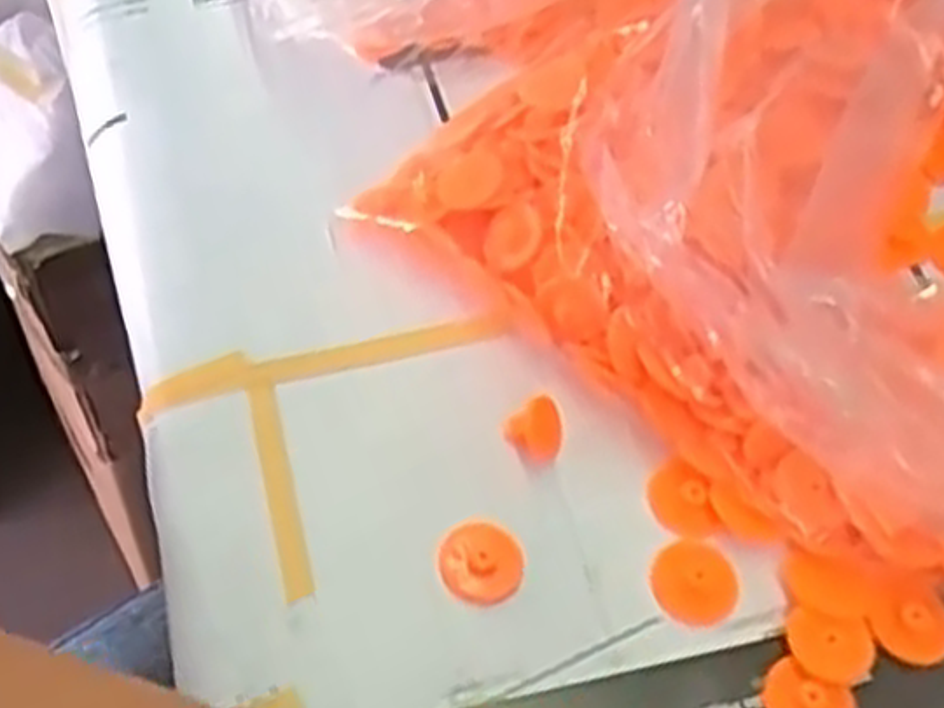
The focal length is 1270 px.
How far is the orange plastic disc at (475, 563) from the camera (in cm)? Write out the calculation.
Opposite edges: (437, 563), (524, 563)
Physical span ≈ 2.4 cm
Span in pixels = 524 − 437 = 87 px
Depth = focal length × physical span / span in pixels = 1270 × 2.4 / 87 = 35.0 cm
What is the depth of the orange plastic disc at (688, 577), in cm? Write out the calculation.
Opposite edges: (649, 583), (738, 583)
Physical span ≈ 2.4 cm
Span in pixels = 738 − 649 = 89 px
Depth = focal length × physical span / span in pixels = 1270 × 2.4 / 89 = 34.2 cm
